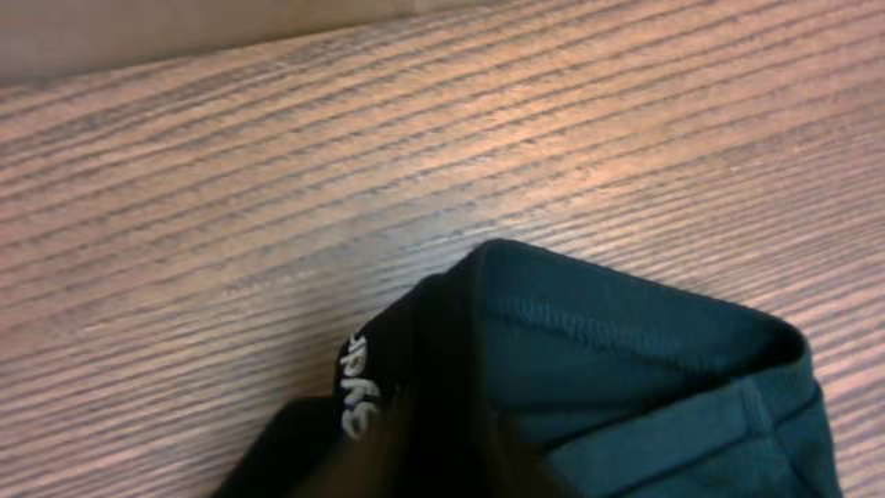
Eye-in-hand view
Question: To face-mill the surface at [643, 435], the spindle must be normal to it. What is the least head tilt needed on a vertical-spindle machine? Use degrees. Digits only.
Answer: 2

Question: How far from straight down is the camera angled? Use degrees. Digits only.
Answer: 17

